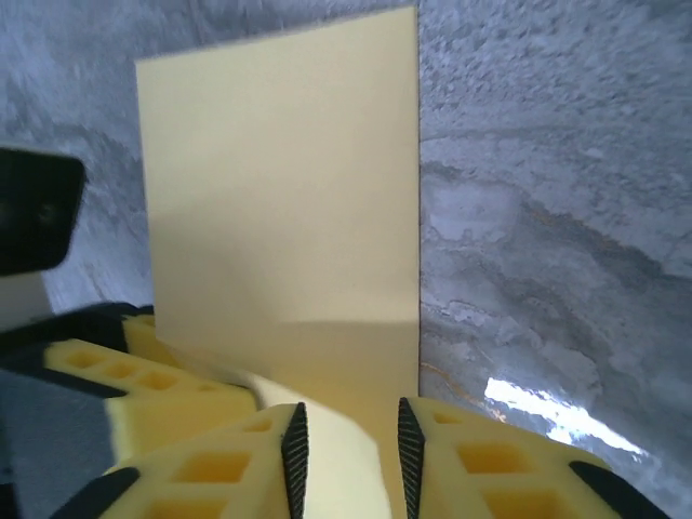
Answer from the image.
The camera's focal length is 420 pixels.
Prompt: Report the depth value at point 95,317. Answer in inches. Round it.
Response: 6 inches

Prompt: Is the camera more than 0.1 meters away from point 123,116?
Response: yes

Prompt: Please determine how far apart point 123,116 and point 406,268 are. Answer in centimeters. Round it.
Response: 21 centimeters

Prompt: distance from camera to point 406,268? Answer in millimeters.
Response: 124 millimeters

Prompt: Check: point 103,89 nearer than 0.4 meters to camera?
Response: yes

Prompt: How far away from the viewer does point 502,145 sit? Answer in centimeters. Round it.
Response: 10 centimeters

